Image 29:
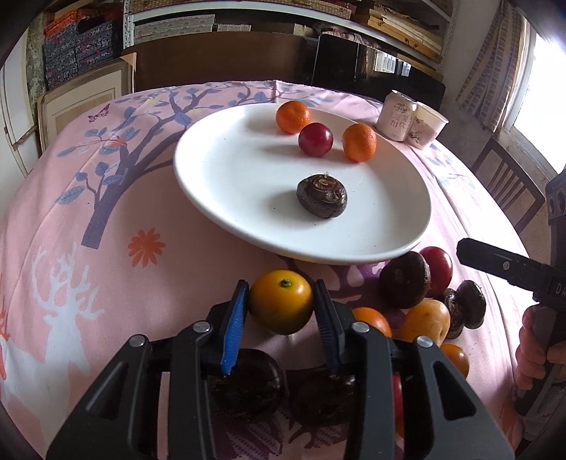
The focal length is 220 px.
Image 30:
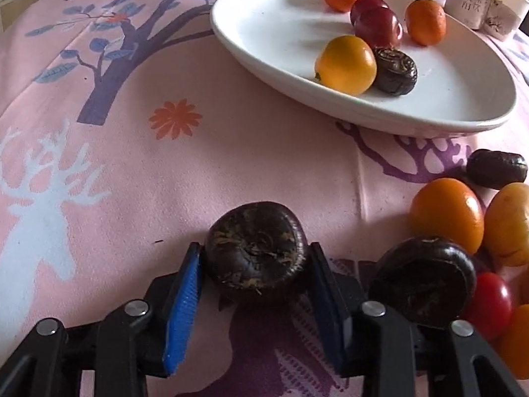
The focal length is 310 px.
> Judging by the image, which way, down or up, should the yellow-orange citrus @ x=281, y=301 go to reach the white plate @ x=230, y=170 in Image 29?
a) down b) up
b
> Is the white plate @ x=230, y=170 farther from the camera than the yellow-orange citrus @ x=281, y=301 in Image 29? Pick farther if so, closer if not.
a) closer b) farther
b
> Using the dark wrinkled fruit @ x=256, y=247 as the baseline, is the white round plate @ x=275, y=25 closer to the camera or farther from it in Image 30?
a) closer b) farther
b
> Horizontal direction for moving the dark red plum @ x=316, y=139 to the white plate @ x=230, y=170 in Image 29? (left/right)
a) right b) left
b
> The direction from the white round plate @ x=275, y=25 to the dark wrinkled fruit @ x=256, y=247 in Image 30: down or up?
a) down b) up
a
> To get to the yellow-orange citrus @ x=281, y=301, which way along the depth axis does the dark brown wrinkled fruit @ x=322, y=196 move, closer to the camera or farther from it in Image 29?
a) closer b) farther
a
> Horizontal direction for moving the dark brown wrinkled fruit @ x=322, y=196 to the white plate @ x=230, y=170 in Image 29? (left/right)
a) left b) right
a
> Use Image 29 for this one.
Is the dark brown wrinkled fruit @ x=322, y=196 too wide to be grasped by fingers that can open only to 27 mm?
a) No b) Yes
b
